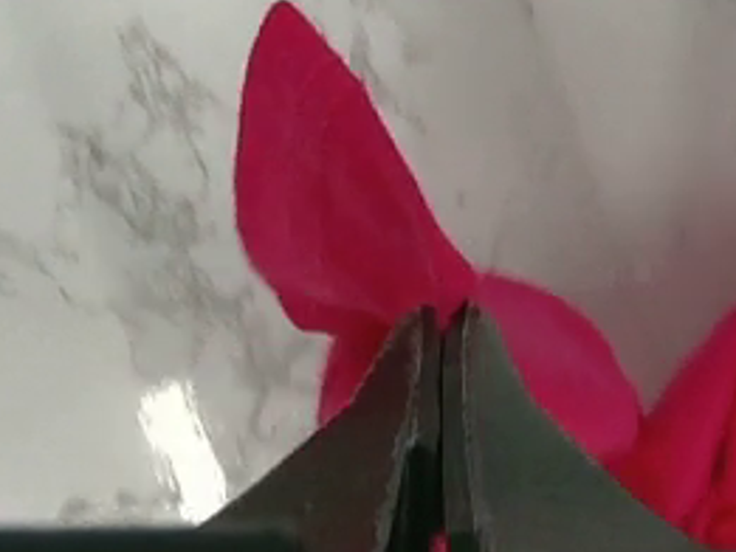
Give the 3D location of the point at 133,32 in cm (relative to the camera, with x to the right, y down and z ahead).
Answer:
(-9.3, -9.8, 44.5)

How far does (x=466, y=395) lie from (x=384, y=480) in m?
0.02

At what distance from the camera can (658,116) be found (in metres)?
0.45

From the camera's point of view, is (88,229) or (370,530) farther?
(88,229)

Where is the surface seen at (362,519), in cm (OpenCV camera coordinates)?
(0.0, 1.7, 7.9)

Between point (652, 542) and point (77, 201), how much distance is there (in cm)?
39.9

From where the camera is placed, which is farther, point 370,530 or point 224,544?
point 370,530

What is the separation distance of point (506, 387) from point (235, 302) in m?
0.35

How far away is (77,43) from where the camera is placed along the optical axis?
445 mm

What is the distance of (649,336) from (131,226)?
0.21 meters

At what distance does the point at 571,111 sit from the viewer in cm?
44.8

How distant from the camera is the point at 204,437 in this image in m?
0.45

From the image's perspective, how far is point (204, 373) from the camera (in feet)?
1.48

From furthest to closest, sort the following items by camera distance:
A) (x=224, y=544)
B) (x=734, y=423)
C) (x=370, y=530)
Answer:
(x=734, y=423) > (x=370, y=530) > (x=224, y=544)

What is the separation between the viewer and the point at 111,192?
1.469 ft

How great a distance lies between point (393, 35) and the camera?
446 mm

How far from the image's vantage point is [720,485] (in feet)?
1.39
